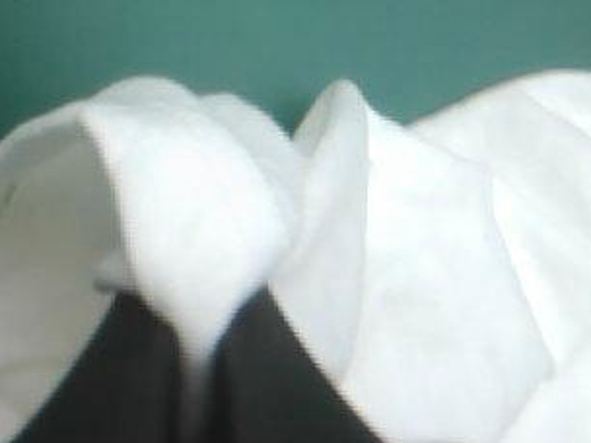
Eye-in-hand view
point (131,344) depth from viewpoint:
9.5 cm
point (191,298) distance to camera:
10.5 cm
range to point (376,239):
23.2 cm
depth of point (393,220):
23.4 cm
